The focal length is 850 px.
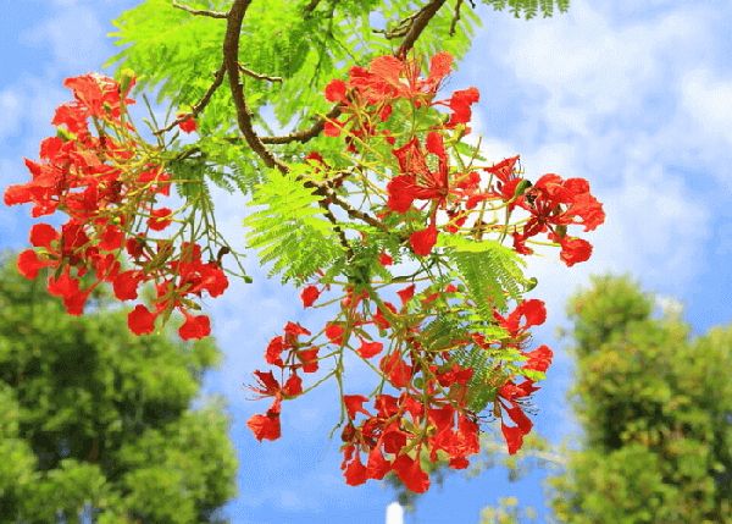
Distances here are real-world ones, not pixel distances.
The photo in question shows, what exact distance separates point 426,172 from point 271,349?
24.0 inches

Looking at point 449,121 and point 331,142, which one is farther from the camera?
point 331,142

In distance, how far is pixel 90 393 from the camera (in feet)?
42.8

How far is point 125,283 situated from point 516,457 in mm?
9321

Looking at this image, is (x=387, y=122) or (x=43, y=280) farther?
(x=43, y=280)

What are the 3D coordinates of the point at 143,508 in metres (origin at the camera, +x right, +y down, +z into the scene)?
(-3.25, 3.60, 12.45)

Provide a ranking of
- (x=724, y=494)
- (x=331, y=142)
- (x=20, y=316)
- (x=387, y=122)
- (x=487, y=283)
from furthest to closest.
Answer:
(x=20, y=316) → (x=724, y=494) → (x=331, y=142) → (x=387, y=122) → (x=487, y=283)

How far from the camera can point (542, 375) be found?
5.56ft

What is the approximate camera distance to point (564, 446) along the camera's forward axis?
10969 millimetres

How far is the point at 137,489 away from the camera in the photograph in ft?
40.6

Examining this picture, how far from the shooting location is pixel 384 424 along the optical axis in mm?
1813

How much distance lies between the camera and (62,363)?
43.4 feet

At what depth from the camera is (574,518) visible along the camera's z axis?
33.8ft

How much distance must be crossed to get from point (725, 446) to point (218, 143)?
9.55 m

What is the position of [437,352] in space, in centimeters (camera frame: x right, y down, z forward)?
(14, 18, 171)

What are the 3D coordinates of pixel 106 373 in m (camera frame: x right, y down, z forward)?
(-4.00, 1.71, 13.16)

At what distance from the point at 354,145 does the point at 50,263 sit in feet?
2.51

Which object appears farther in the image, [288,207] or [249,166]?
[249,166]

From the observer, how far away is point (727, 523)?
31.2ft

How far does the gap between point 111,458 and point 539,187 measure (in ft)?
41.9

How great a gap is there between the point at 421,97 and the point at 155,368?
12677mm

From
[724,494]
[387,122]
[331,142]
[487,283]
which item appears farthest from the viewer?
[724,494]

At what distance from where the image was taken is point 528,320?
1731 millimetres
